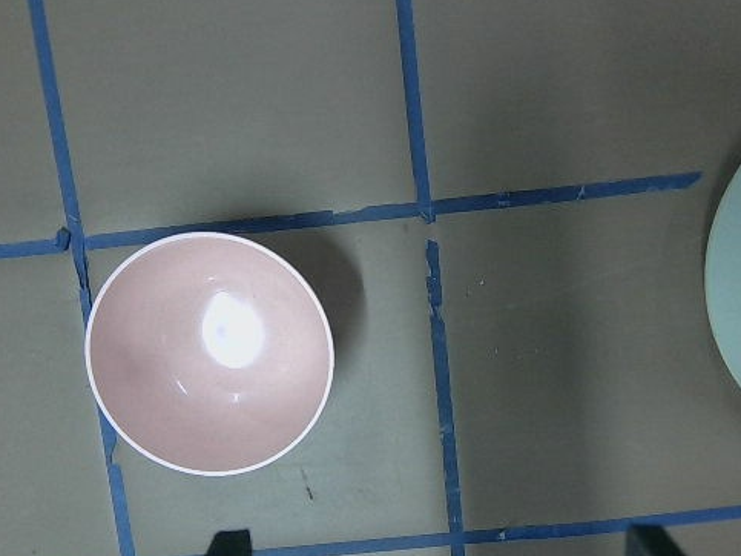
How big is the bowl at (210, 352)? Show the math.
True size ≈ 15.0 cm
Edges: (97, 297), (322, 410)
Size in the image = √((322 − 97)² + (410 − 297)²) = 252 px
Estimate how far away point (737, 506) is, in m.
0.50
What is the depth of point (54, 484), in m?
0.51
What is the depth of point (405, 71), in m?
0.47
